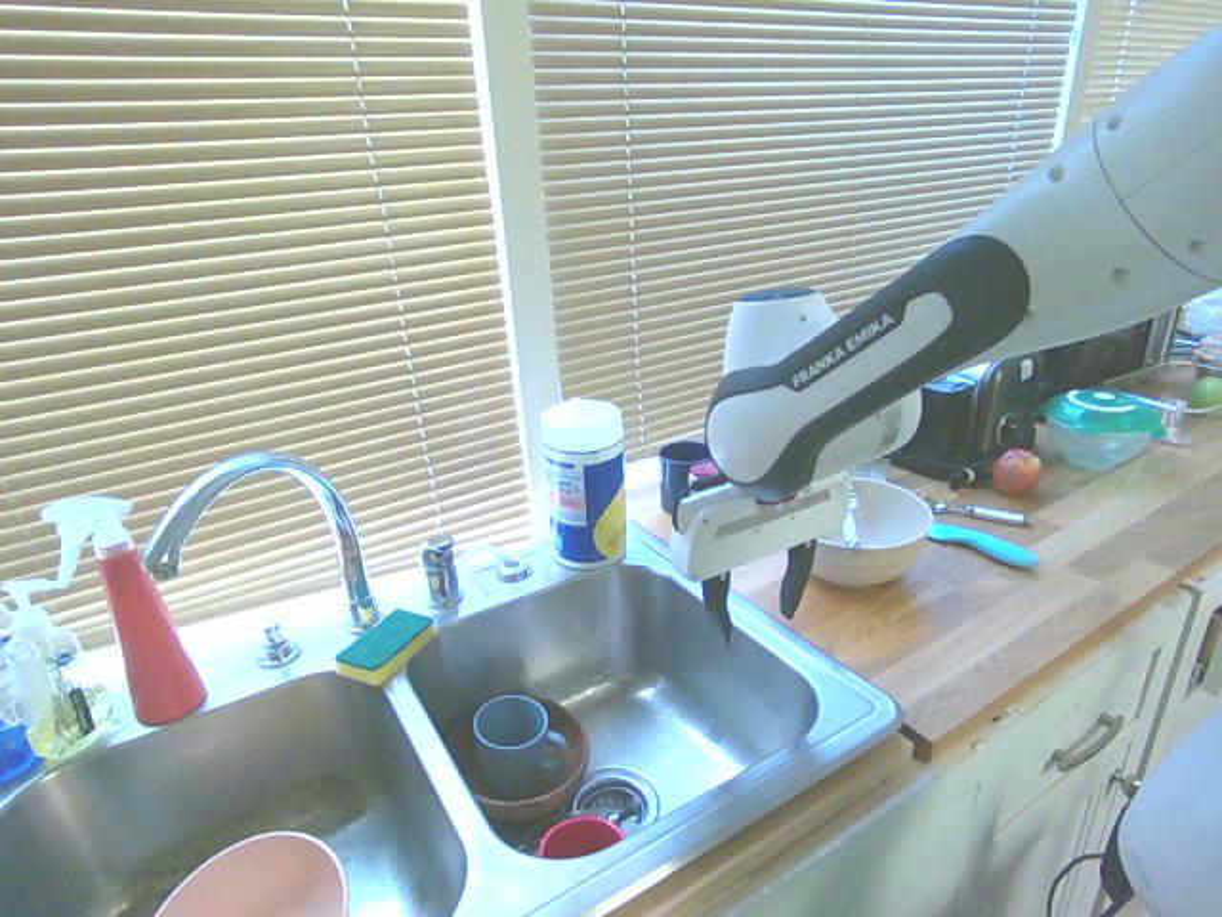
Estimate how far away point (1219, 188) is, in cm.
34.1
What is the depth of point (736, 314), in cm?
64.5
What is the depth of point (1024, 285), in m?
0.40
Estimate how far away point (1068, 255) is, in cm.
38.7
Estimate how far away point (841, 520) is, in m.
0.77
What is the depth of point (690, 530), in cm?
67.5
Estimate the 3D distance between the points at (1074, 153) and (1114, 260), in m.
0.06
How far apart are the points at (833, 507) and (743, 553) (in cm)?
11.2
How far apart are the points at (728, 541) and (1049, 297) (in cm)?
36.4
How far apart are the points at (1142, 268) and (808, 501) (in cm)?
39.4
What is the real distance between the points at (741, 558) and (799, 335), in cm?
22.2
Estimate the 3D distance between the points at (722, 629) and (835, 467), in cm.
26.2
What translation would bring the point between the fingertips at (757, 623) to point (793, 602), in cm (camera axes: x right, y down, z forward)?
3.8, -2.1, 0.2
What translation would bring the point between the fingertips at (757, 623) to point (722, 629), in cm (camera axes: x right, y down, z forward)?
-4.1, -0.2, -3.6
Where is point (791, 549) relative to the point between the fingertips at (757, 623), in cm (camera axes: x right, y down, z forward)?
3.2, -8.0, -1.5
